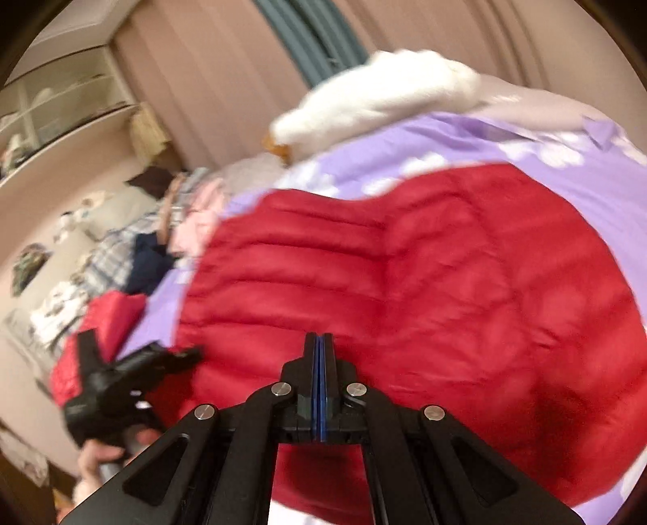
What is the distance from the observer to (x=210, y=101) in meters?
1.10

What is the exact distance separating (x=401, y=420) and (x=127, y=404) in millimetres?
206

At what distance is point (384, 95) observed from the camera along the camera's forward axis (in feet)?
1.34

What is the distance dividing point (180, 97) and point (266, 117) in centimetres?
64.0

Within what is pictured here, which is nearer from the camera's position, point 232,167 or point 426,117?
point 426,117

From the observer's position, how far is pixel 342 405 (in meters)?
0.07

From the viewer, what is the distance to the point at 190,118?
117.2 centimetres

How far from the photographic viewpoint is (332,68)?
891mm

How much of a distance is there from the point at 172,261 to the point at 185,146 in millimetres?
1106

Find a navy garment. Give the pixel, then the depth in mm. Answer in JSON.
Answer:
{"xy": [149, 263], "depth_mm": 664}

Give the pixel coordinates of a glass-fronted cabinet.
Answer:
[60, 105]

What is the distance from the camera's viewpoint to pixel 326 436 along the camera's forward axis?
65mm

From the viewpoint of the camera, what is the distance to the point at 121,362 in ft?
0.45

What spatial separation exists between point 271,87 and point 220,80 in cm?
33.5

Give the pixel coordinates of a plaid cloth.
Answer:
[108,250]

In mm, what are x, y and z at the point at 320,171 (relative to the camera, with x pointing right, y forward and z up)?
(-6, 515, 233)

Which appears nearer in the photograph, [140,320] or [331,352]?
[331,352]

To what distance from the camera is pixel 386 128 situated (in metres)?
0.43

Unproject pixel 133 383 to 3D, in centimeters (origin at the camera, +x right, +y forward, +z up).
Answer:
(-14.8, 13.7, -8.4)

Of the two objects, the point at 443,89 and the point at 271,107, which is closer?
the point at 443,89
